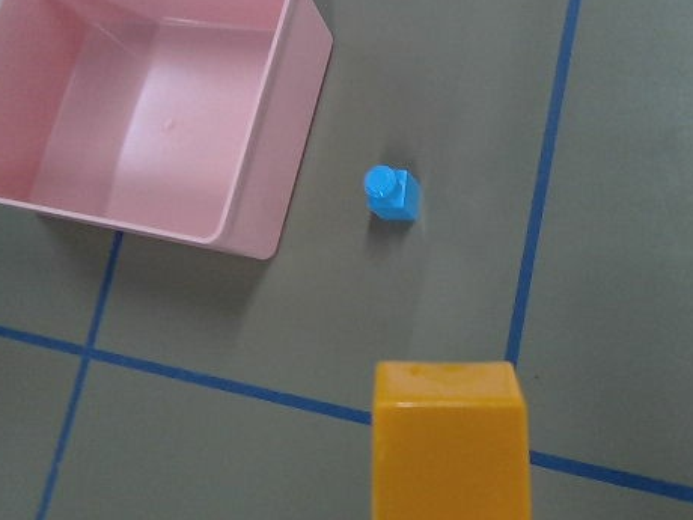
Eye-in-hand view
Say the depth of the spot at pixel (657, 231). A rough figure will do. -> about 50 centimetres
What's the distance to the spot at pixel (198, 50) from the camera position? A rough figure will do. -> about 71 centimetres
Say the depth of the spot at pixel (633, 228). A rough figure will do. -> about 51 centimetres
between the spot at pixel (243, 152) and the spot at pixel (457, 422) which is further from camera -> the spot at pixel (243, 152)
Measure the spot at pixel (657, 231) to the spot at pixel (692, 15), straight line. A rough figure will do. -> about 18 centimetres
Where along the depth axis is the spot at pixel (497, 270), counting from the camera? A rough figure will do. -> about 54 centimetres
